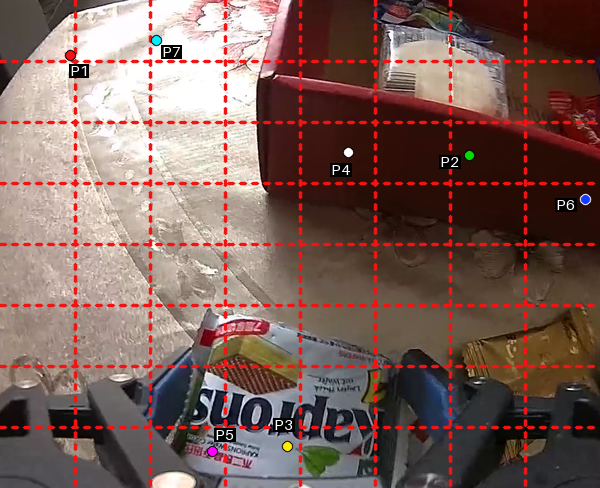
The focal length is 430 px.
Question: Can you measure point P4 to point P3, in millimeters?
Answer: 101

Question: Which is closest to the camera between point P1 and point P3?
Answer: point P3

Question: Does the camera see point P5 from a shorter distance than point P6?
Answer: yes

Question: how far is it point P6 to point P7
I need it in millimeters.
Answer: 241

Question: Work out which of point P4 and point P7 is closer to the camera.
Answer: point P4

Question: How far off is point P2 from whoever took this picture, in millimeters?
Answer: 142

